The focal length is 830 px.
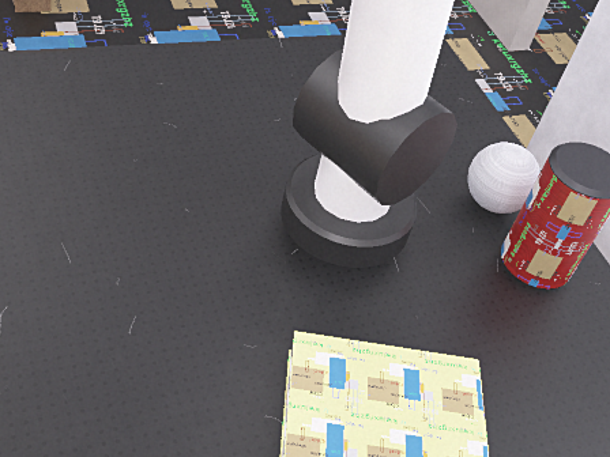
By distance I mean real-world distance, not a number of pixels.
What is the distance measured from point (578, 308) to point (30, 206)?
1.577 ft

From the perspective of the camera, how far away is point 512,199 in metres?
0.755

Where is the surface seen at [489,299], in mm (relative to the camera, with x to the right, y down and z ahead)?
(160, 62, 717)

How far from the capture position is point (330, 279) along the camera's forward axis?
2.300 feet

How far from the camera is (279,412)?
60.4cm

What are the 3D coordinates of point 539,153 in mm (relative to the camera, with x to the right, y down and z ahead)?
(348, -112, 1231)

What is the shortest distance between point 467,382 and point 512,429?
0.054 meters

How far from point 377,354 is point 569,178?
0.207 meters

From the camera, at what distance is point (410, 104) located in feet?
2.017

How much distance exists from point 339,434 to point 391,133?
0.221 m

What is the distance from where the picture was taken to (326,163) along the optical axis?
27.00 inches

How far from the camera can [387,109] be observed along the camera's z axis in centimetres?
61.3

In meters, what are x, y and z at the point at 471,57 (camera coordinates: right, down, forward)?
(0.482, -0.494, 2.404)

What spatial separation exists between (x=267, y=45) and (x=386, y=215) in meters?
0.302

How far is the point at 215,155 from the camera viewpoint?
0.782 m

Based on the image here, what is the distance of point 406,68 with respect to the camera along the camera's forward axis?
58.5cm

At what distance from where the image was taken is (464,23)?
252.7 cm
